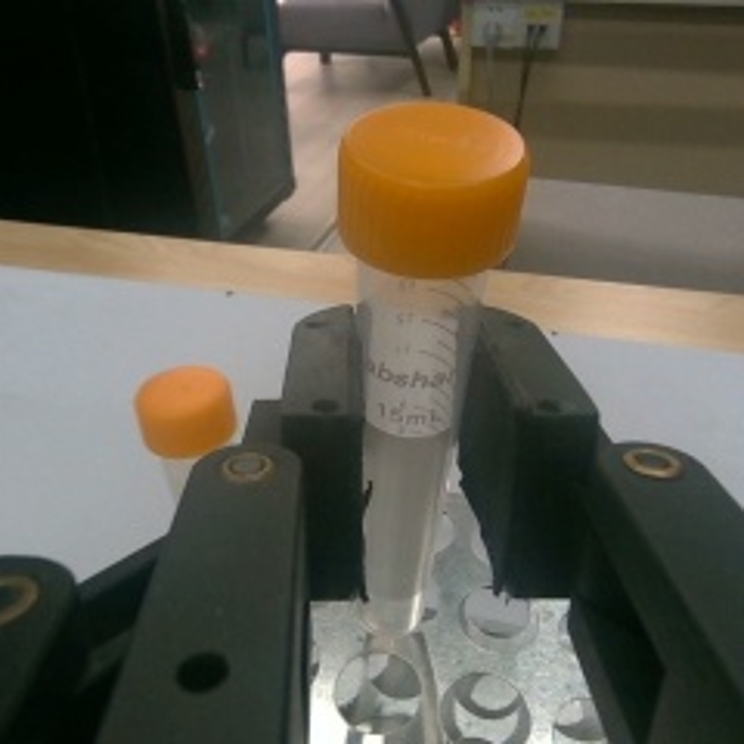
Confirm or deny: the orange cap at column 432, row 156 is wider than 4 centimetres. Write 1 for yes and 0 for no.
0
